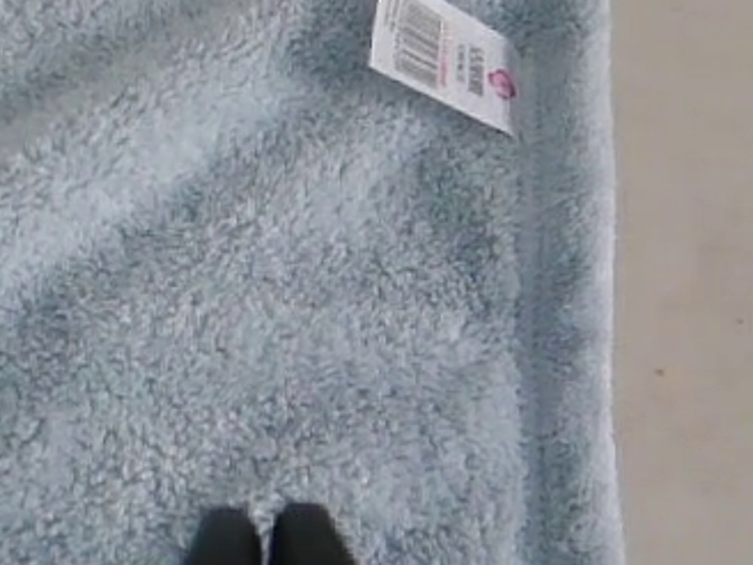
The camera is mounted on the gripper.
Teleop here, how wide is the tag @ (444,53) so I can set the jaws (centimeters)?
3.9 centimeters

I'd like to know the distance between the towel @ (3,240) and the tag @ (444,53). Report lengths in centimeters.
11.1 centimeters

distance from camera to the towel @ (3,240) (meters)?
0.240 meters

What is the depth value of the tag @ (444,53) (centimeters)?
26.9 centimeters

